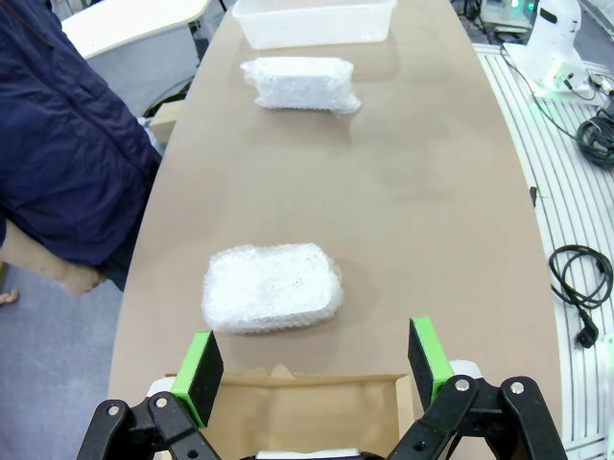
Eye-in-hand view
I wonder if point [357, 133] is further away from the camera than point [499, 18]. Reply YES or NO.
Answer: NO
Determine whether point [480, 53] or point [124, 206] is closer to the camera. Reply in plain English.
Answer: Between point [480, 53] and point [124, 206], the one more in the foreground is point [124, 206].
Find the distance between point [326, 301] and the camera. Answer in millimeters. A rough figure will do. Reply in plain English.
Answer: From where the picture was taken, point [326, 301] is about 366 millimeters away.
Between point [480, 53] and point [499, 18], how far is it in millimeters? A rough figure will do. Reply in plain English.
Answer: The distance of point [499, 18] from point [480, 53] is about 1967 millimeters.
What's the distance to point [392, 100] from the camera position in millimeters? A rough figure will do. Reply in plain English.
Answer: The distance from the camera to point [392, 100] comes out to 559 millimeters.
